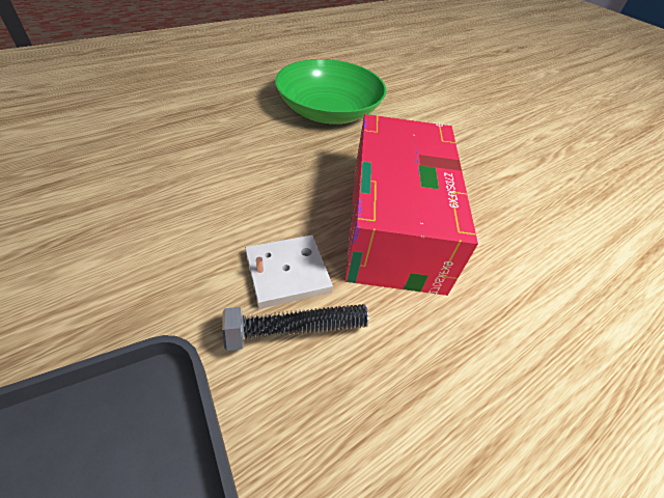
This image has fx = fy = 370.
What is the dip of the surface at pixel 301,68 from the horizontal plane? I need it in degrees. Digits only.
63
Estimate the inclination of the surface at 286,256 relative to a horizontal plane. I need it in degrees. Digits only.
0
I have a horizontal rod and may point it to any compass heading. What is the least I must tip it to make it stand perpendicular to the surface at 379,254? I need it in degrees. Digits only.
0
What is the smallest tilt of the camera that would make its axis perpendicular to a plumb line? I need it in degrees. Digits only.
49
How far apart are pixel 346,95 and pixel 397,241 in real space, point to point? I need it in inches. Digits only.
14
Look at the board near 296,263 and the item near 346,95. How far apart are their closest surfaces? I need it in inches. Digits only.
7
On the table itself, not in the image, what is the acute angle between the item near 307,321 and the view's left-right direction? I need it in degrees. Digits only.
9
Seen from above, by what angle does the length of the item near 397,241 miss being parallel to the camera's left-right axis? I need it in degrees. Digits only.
85
